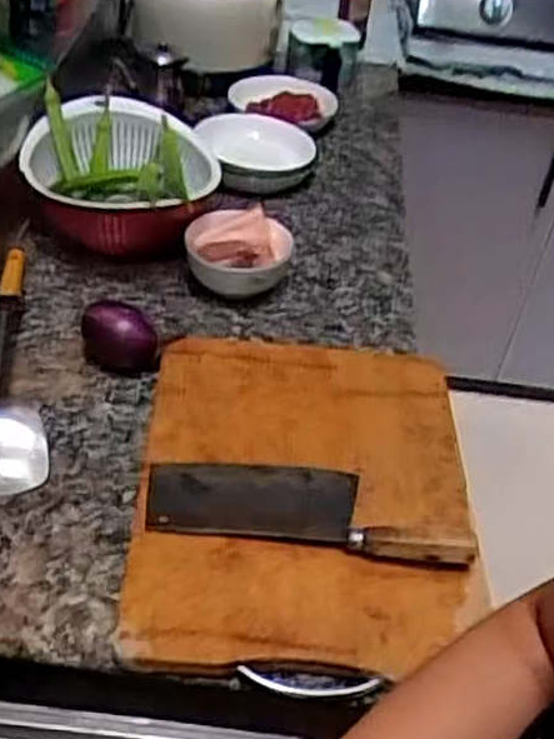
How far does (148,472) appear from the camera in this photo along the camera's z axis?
0.767 meters

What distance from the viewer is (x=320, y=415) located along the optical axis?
0.831 m

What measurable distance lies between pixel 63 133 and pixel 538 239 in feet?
3.453

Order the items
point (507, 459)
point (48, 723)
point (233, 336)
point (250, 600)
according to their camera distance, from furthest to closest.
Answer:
point (507, 459) → point (233, 336) → point (250, 600) → point (48, 723)

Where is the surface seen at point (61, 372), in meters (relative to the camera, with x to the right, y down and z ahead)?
(-0.220, 0.003, 0.875)

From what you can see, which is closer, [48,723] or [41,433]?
[48,723]

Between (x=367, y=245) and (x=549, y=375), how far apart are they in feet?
3.254

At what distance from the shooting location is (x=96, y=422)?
32.57 inches

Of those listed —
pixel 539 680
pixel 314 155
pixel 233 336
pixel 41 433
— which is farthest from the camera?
pixel 314 155

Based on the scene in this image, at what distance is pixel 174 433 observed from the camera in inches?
31.05

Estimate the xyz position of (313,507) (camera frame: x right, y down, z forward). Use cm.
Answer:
(3.1, 11.8, 73.3)

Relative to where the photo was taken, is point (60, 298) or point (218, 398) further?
point (60, 298)

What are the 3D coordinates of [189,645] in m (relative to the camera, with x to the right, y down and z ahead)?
(-0.065, 0.205, 0.624)

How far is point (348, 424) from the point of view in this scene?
0.826m

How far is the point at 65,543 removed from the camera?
707 mm

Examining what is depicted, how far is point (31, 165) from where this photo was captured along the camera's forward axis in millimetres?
1039

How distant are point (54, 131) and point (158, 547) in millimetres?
589

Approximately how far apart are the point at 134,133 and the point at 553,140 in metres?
0.868

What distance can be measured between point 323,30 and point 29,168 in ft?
2.224

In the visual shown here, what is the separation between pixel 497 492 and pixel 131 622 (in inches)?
59.79

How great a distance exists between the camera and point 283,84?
1.369m

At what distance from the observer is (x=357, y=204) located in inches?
46.42

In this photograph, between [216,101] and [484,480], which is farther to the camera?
[484,480]
